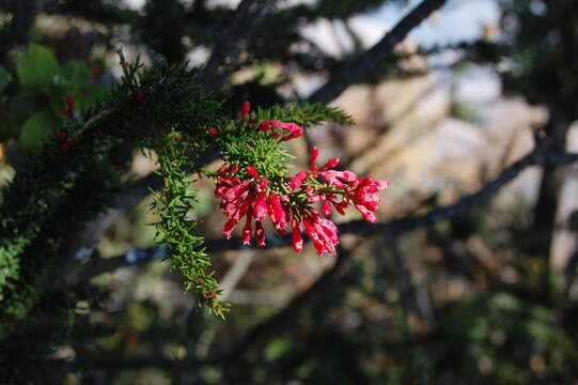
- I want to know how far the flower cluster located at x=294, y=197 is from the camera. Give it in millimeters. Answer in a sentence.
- The distance between the lens and the flower cluster located at x=294, y=197 is 296 millimeters.
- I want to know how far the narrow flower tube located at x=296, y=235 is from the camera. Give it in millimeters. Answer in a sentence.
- The distance between the lens and the narrow flower tube located at x=296, y=235 is 302 millimeters.
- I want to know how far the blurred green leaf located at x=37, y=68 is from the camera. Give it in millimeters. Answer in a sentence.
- The distance between the lens and the blurred green leaf located at x=37, y=68 is 401 millimeters.
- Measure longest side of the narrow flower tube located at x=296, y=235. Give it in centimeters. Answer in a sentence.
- The object referred to as the narrow flower tube located at x=296, y=235 is roughly 1.5 centimeters long.
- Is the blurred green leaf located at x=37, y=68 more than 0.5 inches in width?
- yes
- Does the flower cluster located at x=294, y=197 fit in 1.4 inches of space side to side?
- no
